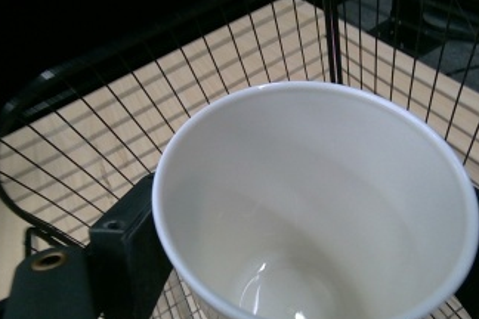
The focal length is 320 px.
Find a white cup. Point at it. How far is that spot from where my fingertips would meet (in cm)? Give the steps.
Where the fingertips would meet: at (292, 181), depth ≈ 11.2 cm
White cup: at (317, 207), depth ≈ 11.4 cm
Ahead = object depth - fingertip depth = 11.4 - 11.2 = 0.2 cm
Right of the fingertips ≈ 0.9 cm
Down from the fingertips ≈ 0.9 cm
Total distance = √(ahead² + right² + down²) = √(0.2² + 0.9² + 0.9²) = 1.3 cm
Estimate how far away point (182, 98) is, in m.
0.380
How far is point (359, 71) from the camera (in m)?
0.333
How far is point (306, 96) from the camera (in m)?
0.080
